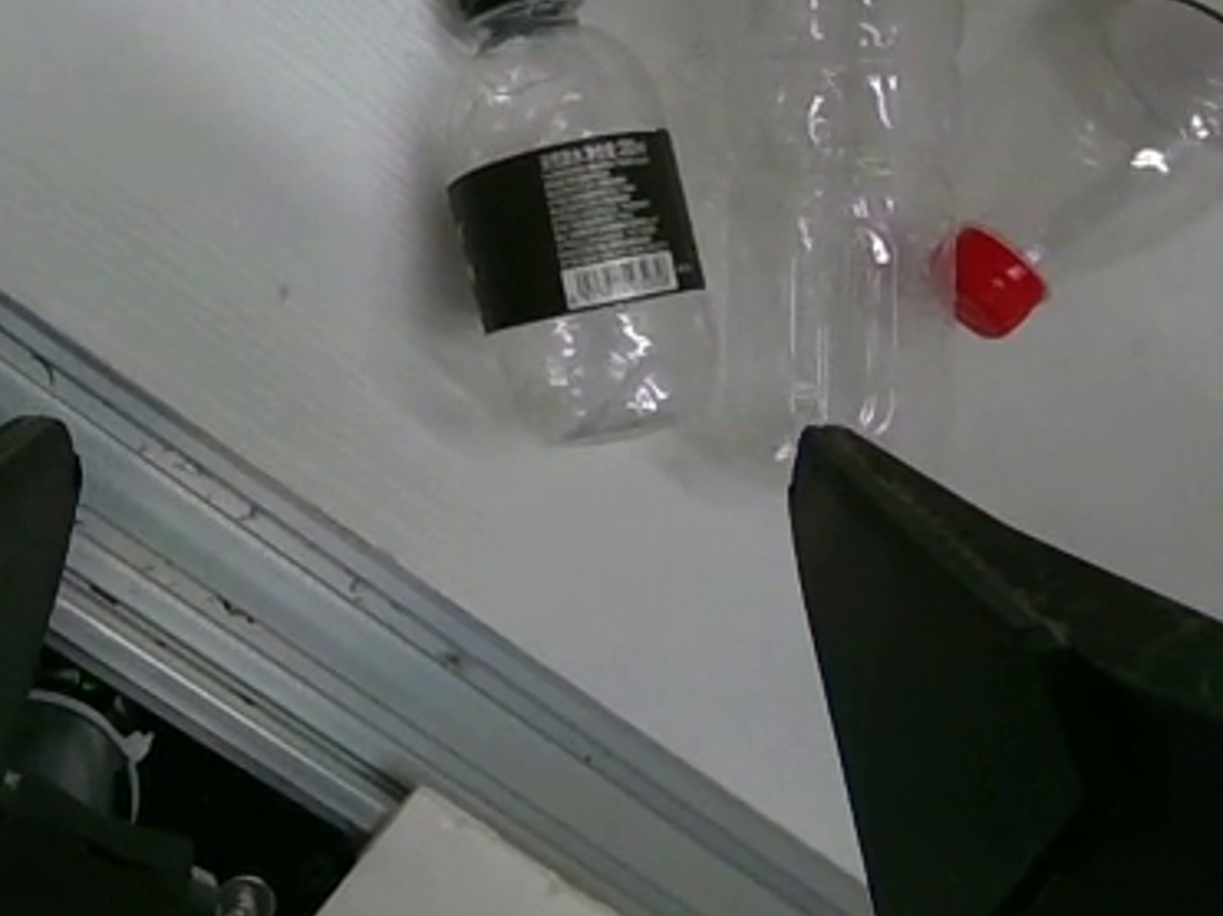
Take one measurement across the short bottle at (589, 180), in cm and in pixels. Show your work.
Actual size ≈ 5.8 cm
Opposite edges: (457, 217), (673, 158)
Apparent size = √((673 - 457)² + (217 - 158)²) = 224 px
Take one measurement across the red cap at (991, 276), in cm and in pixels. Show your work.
Actual size ≈ 2.4 cm
Opposite edges: (956, 312), (1017, 251)
Apparent size = √((1017 - 956)² + (312 - 251)²) = 86 px
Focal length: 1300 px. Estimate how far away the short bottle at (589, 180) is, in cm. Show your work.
Distance from the camera = focal length · actual size / apparent size = 1300 · 5.8 / 224 = 33.7 cm
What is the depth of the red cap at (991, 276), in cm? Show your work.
Distance from the camera = focal length · actual size / apparent size = 1300 · 2.4 / 86 = 36.3 cm
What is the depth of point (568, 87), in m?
0.330
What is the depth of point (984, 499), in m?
0.428
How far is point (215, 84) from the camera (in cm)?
35.9
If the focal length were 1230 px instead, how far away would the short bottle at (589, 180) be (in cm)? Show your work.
Distance from the camera = focal length · actual size / apparent size = 1230 · 5.8 / 224 = 31.8 cm
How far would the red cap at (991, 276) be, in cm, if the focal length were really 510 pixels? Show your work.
Distance from the camera = focal length · actual size / apparent size = 510 · 2.4 / 86 = 14.2 cm
